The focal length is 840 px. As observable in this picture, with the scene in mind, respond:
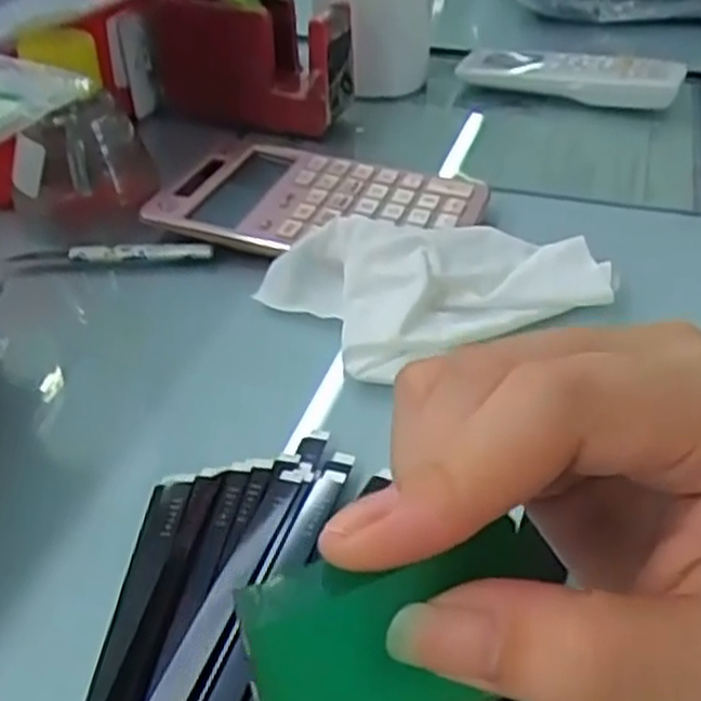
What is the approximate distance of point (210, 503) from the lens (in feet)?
1.008

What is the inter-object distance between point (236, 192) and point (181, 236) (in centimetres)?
9.3

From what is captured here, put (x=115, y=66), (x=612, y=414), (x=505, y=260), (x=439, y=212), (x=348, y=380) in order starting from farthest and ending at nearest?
(x=115, y=66) → (x=439, y=212) → (x=505, y=260) → (x=348, y=380) → (x=612, y=414)

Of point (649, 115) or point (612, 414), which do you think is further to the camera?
point (649, 115)

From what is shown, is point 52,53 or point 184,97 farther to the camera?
point 184,97

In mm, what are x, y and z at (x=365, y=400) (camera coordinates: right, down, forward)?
(6, 22, 361)

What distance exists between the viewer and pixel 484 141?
2.028ft

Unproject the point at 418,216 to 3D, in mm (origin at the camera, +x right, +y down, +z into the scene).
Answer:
(37, -74, 461)

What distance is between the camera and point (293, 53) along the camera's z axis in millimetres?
579

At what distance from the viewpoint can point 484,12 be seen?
82.6 cm

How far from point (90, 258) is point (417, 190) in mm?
186

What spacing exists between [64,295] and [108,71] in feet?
0.552

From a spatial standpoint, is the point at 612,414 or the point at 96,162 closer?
the point at 612,414

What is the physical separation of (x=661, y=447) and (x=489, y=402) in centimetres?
2.9

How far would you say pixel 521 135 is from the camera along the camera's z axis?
612 mm

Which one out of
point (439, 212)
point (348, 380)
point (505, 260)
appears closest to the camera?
point (348, 380)

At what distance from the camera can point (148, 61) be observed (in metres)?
0.587

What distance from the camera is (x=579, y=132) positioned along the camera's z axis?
0.601 m

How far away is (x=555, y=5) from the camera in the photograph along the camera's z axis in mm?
751

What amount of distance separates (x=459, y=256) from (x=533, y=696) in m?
0.291

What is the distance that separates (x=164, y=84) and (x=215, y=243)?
0.674 ft

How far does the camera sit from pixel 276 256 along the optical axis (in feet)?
1.463

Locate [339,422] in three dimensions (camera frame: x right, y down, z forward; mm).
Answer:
(-5, 30, 347)
